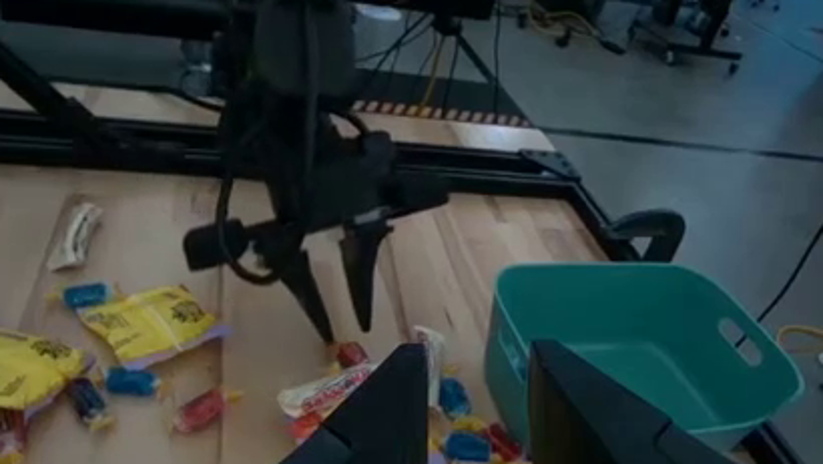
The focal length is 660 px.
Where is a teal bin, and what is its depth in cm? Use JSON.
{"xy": [645, 316], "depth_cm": 55.4}
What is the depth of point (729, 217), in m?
2.735
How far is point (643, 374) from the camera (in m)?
0.537
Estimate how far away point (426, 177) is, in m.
0.472
